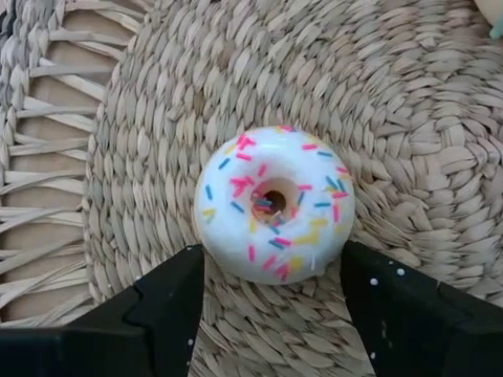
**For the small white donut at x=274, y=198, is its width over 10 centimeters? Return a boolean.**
false

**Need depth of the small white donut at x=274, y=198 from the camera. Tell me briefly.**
In camera coordinates, the small white donut at x=274, y=198 has a depth of 0.10 meters.

